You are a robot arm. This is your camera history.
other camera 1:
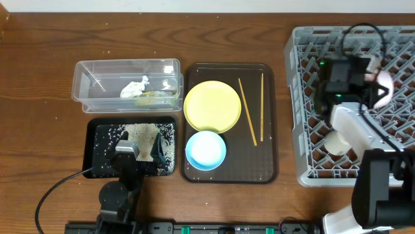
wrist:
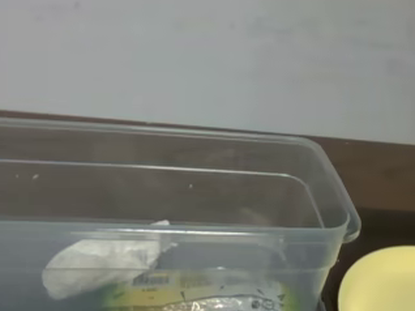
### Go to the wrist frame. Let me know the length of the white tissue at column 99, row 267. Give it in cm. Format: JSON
{"value_cm": 7.3}

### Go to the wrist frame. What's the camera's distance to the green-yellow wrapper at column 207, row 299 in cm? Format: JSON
{"value_cm": 27.7}

